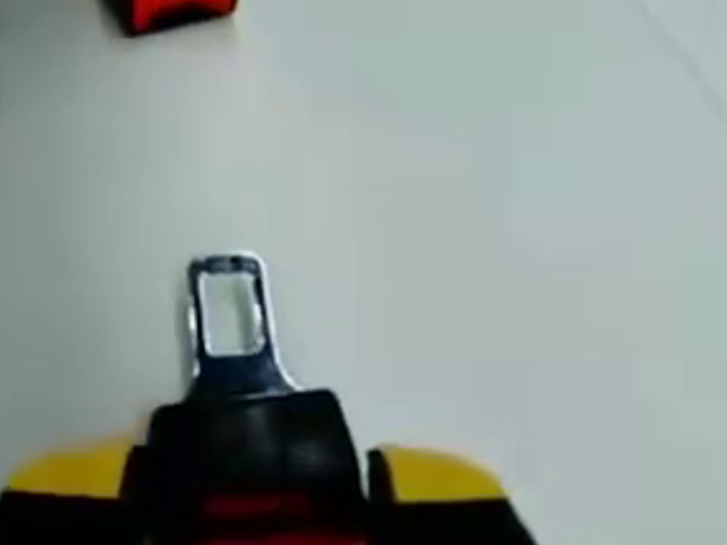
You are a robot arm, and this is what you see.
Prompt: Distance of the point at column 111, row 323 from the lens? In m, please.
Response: About 0.142 metres.

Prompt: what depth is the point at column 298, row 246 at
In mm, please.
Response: About 169 millimetres.

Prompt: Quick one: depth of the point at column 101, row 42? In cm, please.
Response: Close to 18.6 centimetres.

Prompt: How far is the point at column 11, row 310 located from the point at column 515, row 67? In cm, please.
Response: I'd say 23.5 centimetres.

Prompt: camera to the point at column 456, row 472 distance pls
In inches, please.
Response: Its depth is about 3.9 inches.

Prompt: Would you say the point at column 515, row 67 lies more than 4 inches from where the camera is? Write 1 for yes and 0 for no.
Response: 1

